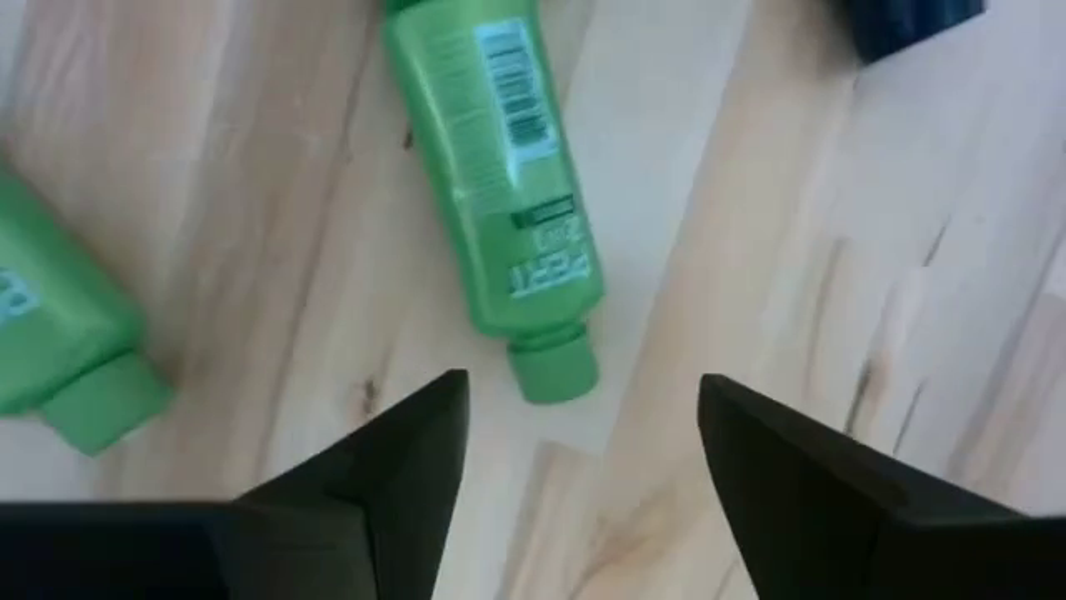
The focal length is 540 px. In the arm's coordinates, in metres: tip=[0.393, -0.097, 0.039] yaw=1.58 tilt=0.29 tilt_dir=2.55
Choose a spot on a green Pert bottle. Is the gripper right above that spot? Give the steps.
Green Pert bottle: pixel (463, 42)
Going straight down, the gripper lands at: (552, 356)
Error right in the picture ≈ -0.023 m
Error up in the picture ≈ 0.074 m
Picture right, in the arm's axes = (cos(yaw), sin(yaw)) = (cos(1.58), sin(1.58)) = (-0.009, 1.000)
Picture up, in the arm's axes = (-sin(yaw), cos(yaw)) = (-1.000, -0.009)
Move = error right × picture right + error up × picture up = -0.023 × (-0.009, 1.000) + 0.074 × (-1.000, -0.009) = (-0.074, -0.024) m
New position = tip + move = (0.393, -0.097) + (-0.074, -0.024) = (0.319, -0.121) m
Distance to move = √((-0.074)² + (-0.024)²) = 0.078 m
Lined up (within 0.02 m)? 0.078 ≥ 0.02, so no
